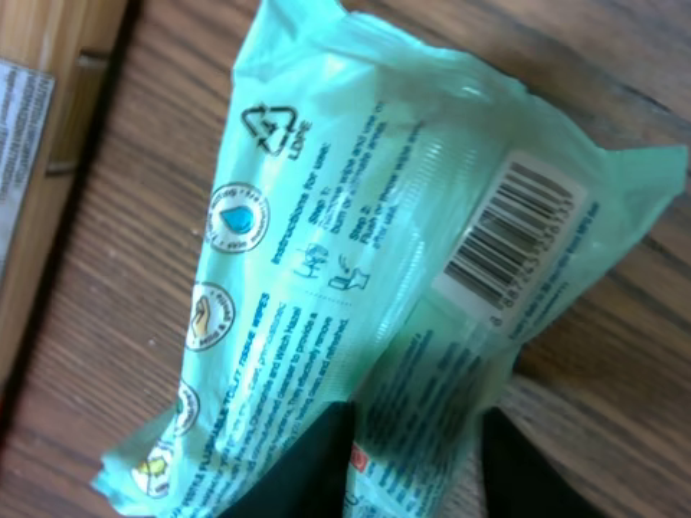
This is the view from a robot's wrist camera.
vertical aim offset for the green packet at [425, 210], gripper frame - up: 0.044 m
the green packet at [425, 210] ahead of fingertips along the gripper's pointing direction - 0.006 m
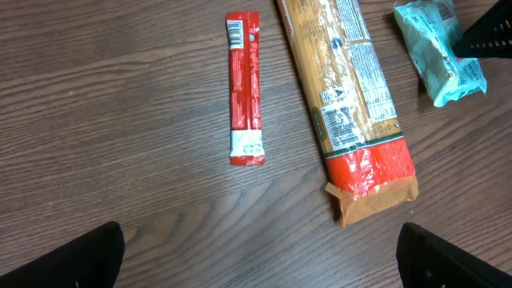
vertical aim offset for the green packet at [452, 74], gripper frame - up: 0.020 m
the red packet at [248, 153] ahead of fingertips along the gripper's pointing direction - 0.151 m
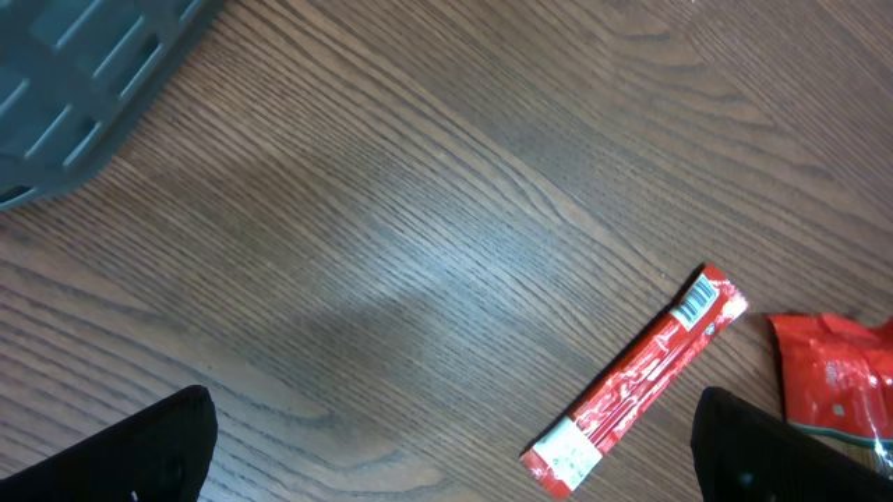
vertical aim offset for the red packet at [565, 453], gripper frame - down: 0.127 m
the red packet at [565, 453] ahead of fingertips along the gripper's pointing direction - 0.096 m
